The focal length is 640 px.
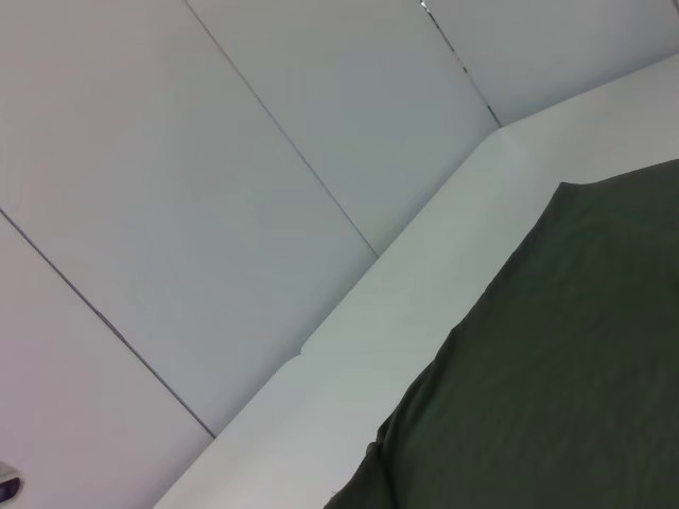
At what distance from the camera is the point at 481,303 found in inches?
26.59

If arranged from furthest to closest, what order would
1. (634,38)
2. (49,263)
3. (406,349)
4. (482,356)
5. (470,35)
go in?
(470,35)
(634,38)
(49,263)
(406,349)
(482,356)

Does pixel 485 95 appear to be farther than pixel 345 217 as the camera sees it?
Yes

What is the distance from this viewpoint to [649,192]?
0.647 meters

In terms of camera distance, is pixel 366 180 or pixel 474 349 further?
pixel 366 180

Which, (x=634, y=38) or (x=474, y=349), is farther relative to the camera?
(x=634, y=38)

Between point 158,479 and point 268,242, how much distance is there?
0.361 meters

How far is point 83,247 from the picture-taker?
2.732 ft

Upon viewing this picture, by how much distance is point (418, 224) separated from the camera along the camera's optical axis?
105.0cm

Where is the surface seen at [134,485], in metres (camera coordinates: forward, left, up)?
(0.839, 0.273, -0.295)

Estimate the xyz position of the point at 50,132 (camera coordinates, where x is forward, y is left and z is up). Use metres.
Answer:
(0.822, 0.374, 0.158)

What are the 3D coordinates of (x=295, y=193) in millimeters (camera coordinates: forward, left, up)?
(999, 78, 99)

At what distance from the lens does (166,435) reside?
86.7 cm

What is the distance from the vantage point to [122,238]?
85.9cm

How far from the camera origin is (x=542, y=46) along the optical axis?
1.042 meters

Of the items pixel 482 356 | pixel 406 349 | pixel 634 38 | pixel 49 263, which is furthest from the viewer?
pixel 634 38

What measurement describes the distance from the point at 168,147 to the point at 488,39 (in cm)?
56.9

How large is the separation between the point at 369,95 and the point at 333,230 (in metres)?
0.240

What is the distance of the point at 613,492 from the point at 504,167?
682mm

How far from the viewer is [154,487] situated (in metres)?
0.852

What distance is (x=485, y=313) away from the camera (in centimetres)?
65.5

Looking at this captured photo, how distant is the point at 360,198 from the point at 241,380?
351 mm

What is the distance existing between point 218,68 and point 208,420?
505mm
